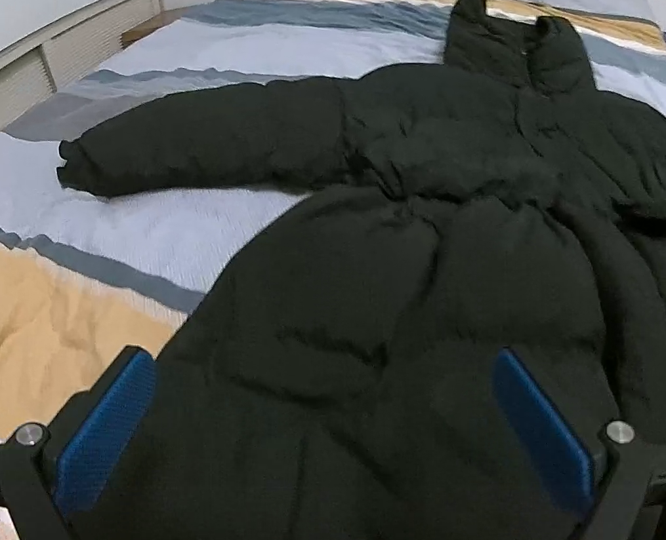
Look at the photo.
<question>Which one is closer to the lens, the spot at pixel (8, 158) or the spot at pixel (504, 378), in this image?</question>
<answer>The spot at pixel (504, 378).</answer>
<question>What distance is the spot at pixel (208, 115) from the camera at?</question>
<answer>38.8 cm.</answer>
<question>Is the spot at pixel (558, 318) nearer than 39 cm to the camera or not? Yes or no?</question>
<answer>Yes.</answer>
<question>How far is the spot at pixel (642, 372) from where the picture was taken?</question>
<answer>15.4 cm.</answer>
